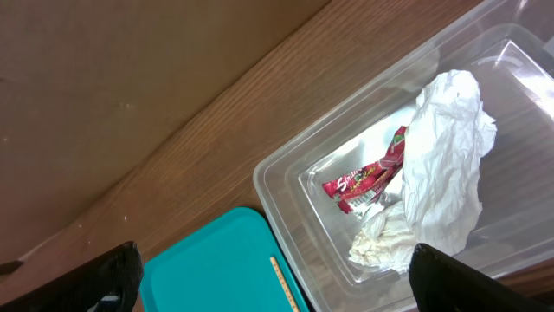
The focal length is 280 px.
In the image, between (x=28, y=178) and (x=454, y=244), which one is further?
(x=28, y=178)

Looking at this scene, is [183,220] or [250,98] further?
[183,220]

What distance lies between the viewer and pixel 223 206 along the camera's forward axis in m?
0.462

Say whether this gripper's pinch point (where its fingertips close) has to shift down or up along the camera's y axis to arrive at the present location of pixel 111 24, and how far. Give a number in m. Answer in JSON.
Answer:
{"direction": "up", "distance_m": 0.170}

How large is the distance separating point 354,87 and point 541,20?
19.1cm

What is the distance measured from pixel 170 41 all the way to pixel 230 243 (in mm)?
303

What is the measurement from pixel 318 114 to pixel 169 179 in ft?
1.004

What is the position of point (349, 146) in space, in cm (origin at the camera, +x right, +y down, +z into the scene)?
(9.9, -1.0, 37.2)

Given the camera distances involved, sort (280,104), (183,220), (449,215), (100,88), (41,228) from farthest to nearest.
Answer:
(41,228), (183,220), (280,104), (100,88), (449,215)

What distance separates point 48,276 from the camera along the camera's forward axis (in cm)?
70.3

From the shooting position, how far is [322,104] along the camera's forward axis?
0.397 m

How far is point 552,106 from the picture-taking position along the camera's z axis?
28.0cm

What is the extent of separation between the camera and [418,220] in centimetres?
28.4

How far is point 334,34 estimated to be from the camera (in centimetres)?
39.8

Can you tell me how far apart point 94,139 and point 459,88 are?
0.500 meters

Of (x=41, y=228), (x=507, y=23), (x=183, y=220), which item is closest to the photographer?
(x=507, y=23)

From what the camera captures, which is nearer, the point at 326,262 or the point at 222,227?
the point at 326,262

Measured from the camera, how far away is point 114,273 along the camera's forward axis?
80mm

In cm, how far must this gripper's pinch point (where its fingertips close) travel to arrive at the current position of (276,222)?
20.8

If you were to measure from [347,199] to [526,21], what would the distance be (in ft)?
0.845

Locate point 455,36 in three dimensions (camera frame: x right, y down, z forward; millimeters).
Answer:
(172, -112, 264)

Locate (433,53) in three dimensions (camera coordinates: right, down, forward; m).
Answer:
(0.159, -0.102, 0.280)

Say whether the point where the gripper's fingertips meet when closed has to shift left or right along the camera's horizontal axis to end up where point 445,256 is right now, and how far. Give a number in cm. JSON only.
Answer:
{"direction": "right", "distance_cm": 4.9}

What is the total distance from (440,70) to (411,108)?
0.051 m

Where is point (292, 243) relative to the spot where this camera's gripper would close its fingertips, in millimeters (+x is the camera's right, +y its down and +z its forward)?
(19, 58, 201)

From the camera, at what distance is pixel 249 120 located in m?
0.452

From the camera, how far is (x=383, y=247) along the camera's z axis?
0.314 m
